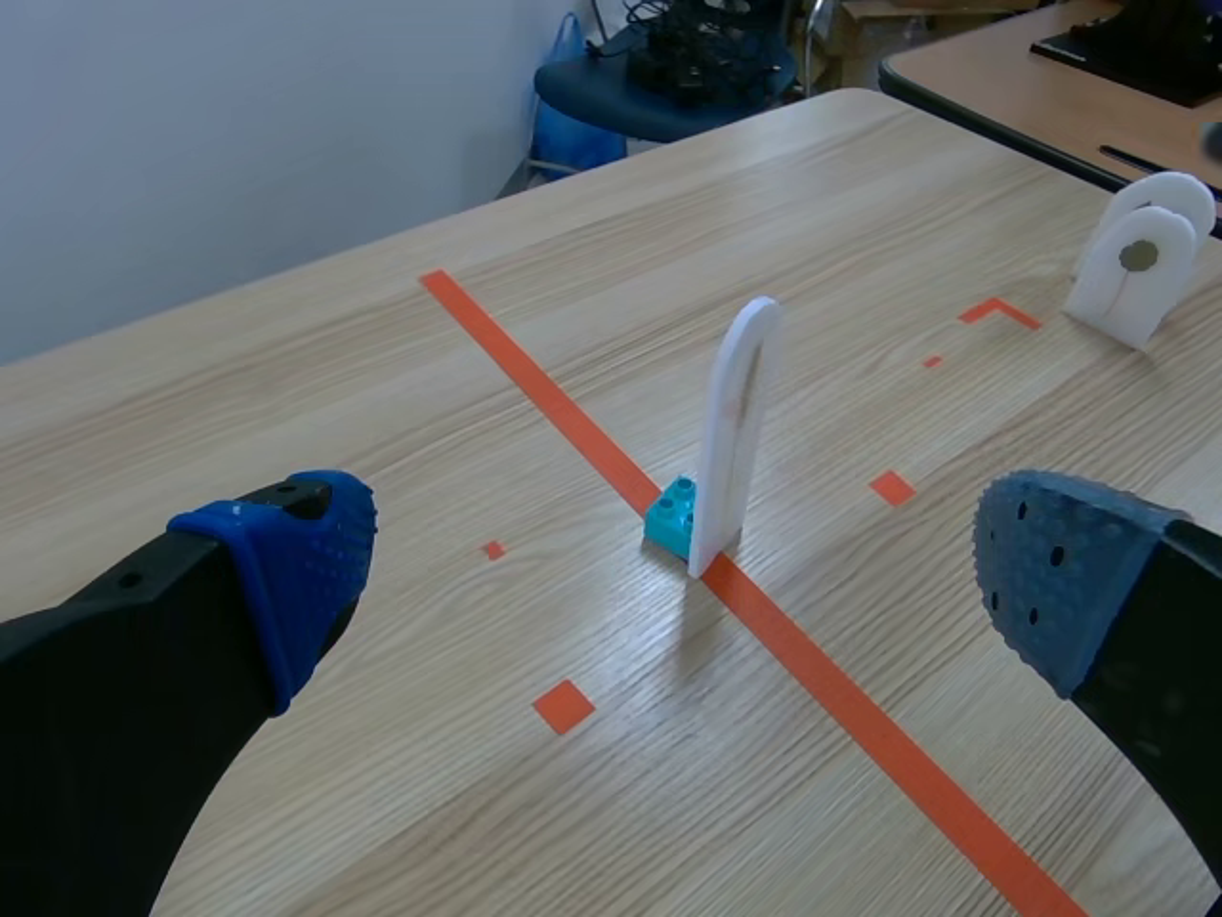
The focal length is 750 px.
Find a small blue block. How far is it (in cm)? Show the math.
Location: (669, 520)
Edges: (666, 549), (673, 484)
Span in pixels = sqrt((673 - 666)^2 + (549 - 484)^2) = 65 px
True span: about 3.3 cm
Depth = focal length * true span / span in pixels = 750 * 3.3 / 65 = 38.1 cm
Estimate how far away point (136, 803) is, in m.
0.07
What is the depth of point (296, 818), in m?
0.28
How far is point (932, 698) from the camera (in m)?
0.32
